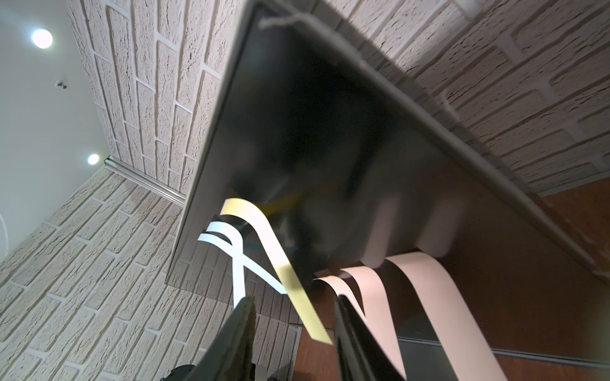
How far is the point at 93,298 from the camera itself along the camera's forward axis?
67.3 cm

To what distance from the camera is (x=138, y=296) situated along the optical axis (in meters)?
0.724

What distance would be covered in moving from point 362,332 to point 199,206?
0.316 feet

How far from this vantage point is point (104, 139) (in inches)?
29.60

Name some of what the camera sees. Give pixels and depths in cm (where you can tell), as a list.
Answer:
- monitor (330, 131): 6.0 cm
- yellow sticky note (273, 250)

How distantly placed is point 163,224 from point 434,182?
3.209 feet

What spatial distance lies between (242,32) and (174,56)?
0.497m

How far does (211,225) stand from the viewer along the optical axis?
0.134 metres

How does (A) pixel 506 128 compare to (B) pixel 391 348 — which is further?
(A) pixel 506 128

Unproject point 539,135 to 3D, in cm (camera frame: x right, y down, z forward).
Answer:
(39.7, -7.9, 34.6)

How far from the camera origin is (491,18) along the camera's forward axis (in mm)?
267

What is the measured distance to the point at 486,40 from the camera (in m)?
0.284

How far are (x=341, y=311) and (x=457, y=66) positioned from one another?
0.381 m

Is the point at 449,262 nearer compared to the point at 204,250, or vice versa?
the point at 449,262

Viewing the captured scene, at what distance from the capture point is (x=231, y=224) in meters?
0.125

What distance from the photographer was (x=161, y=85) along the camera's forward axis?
19.51 inches

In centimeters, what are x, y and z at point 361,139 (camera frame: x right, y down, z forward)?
(1.8, -1.2, 5.9)

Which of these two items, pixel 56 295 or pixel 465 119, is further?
pixel 56 295
